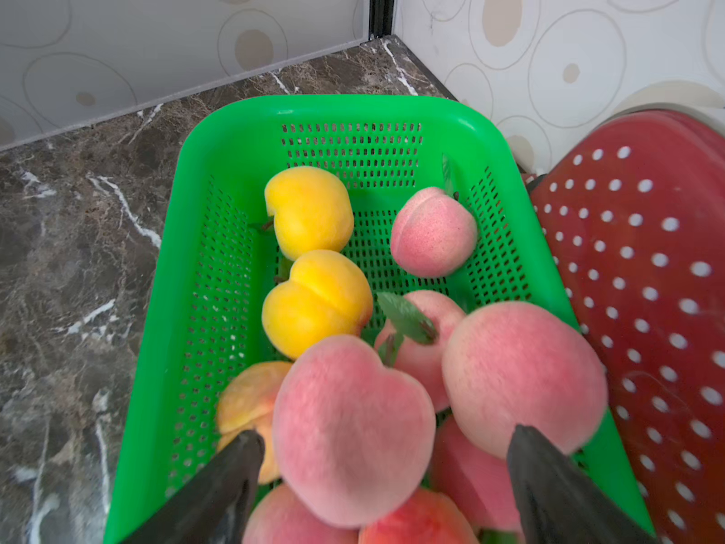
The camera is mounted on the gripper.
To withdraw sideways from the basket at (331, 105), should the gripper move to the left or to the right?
right
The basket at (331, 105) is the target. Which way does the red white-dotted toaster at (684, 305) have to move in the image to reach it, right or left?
left
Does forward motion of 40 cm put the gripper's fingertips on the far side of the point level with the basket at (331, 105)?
yes
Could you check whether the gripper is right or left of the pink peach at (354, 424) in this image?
right
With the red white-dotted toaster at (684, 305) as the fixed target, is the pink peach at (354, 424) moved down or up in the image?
up
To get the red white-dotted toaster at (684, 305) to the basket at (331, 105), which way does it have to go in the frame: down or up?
up
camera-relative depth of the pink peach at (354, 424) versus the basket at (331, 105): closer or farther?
closer
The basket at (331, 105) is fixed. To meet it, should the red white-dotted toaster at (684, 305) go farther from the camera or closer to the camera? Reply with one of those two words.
farther
